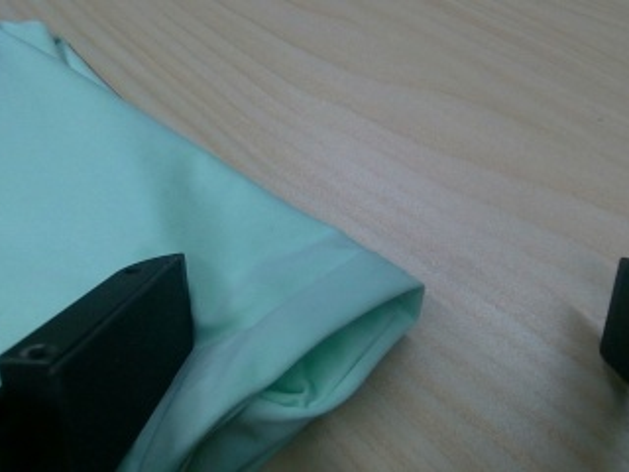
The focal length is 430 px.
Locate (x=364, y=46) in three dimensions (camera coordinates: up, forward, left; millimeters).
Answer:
(66, 146, -18)

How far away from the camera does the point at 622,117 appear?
11.9 cm

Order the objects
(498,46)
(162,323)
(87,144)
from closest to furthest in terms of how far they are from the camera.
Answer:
(162,323) → (87,144) → (498,46)

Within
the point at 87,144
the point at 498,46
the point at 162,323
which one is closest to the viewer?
the point at 162,323

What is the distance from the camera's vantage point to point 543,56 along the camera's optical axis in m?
0.134

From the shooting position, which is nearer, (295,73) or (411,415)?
(411,415)

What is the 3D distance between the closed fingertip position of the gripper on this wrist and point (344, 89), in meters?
0.060

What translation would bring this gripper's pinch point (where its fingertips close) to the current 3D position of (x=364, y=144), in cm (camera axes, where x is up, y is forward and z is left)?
(3.3, 1.3, 0.4)

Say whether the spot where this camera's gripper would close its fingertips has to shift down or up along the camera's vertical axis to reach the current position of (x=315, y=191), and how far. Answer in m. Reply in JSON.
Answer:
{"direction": "up", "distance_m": 0.019}

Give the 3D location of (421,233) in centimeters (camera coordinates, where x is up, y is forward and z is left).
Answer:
(0.1, 10.8, -2.8)

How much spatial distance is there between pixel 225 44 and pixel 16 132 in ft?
0.237

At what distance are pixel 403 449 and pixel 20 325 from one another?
8.1cm

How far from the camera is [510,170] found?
114 millimetres

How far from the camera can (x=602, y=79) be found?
12.7cm

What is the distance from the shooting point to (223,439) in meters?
0.075

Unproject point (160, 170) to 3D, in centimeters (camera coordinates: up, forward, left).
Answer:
(1.5, 10.1, 3.5)

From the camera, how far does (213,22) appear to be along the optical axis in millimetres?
161

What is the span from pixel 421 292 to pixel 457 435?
1.19 inches

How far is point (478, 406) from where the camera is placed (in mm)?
87

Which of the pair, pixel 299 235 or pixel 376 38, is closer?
pixel 299 235

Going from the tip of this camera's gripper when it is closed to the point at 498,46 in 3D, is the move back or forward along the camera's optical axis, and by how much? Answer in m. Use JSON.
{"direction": "forward", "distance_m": 0.028}

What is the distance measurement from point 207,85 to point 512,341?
0.394 ft

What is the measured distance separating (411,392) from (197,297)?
0.161ft

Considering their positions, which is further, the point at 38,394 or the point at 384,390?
the point at 384,390

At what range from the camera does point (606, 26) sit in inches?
5.45

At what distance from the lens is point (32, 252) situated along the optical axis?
0.099m

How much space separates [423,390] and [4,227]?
0.332 feet
